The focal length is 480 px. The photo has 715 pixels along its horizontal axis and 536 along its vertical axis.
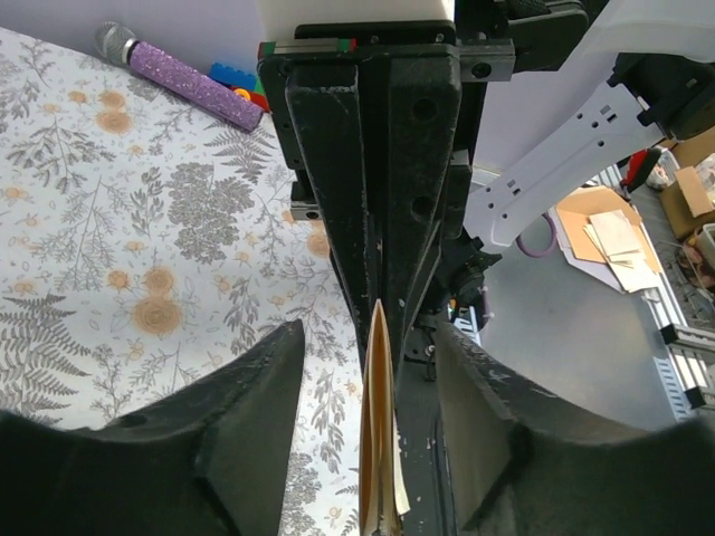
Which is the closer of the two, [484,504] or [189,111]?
[484,504]

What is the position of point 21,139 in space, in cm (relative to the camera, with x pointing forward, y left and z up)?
(55.4, 38.1, 14.6)

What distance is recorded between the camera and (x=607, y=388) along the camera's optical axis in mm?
677

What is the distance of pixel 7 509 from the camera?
36 mm

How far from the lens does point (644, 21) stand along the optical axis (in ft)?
0.963

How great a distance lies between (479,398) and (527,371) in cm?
60.2

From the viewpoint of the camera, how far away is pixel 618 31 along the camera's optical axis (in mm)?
292

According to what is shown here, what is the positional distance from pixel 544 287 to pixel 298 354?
691 millimetres

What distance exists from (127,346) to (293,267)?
205mm

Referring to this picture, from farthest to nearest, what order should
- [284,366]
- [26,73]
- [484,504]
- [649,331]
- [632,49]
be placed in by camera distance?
[649,331] → [26,73] → [632,49] → [284,366] → [484,504]

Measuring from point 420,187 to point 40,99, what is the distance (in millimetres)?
623

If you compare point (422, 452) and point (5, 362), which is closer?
point (5, 362)

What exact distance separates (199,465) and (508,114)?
2.699ft

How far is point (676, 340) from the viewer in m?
0.771

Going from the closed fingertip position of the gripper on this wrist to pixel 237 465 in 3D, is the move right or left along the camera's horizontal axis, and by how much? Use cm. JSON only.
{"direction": "left", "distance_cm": 2.2}

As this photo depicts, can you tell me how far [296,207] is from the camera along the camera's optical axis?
8.77 inches

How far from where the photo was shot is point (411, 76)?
13.6 centimetres

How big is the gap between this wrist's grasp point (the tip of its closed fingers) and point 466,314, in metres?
0.529

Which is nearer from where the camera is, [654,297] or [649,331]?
[649,331]

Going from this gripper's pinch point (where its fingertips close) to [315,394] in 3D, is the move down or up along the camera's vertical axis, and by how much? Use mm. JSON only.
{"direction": "down", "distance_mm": 115}

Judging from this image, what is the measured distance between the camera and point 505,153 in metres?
0.855

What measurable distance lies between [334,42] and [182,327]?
417 mm

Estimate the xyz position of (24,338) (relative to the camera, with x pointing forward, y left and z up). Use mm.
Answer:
(441, 303, -65)

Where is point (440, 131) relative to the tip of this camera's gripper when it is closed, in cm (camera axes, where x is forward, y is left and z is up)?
(-0.5, -2.2, 6.1)

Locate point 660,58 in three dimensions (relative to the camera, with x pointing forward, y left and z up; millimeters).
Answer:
(385, -250, 173)

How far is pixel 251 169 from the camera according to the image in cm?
65.7

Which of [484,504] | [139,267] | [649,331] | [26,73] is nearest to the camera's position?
[484,504]
